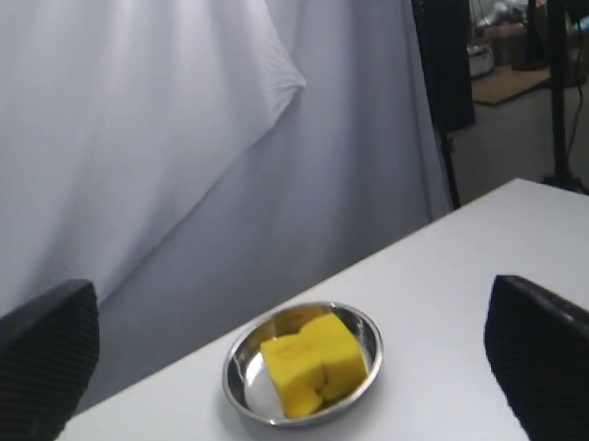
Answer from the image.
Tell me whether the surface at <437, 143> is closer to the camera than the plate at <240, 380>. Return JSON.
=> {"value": false}
